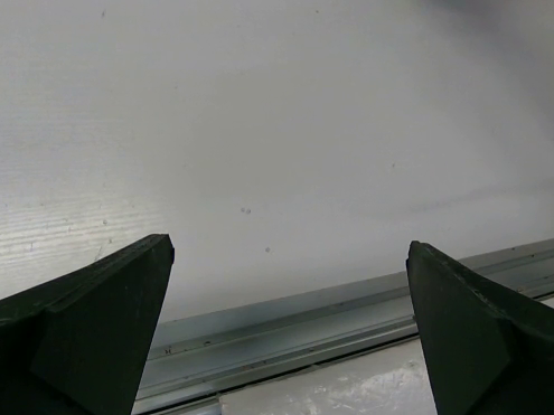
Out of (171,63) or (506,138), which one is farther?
(506,138)

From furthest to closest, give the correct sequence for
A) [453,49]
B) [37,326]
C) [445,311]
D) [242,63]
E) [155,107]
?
[453,49] → [242,63] → [155,107] → [445,311] → [37,326]

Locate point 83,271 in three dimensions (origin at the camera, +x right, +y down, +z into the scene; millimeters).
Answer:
(-46, 15, 108)

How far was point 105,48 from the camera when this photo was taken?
0.38m

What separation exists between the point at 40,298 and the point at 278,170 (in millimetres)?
327

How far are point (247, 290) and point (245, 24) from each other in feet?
0.82

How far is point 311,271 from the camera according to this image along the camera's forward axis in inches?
16.04

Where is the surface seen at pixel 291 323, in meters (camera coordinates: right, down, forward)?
(0.014, 0.107, 0.406)

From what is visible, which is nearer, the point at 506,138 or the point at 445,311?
the point at 445,311

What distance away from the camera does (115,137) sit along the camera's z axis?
37.2 centimetres

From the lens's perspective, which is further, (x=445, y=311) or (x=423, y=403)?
(x=423, y=403)

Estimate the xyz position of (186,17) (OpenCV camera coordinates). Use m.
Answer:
(-0.083, -0.174, 0.403)

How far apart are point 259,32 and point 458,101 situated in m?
0.23

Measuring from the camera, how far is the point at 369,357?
1.342ft

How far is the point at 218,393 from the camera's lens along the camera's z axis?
0.38 m

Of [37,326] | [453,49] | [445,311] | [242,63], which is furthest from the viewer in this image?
[453,49]

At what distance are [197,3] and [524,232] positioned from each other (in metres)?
0.43

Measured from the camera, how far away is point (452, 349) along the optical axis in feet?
0.35

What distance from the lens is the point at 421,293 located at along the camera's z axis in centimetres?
13.2

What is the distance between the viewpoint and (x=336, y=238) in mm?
418

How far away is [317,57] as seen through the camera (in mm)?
437

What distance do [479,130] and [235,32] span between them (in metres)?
0.29

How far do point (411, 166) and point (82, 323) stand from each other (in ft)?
1.34
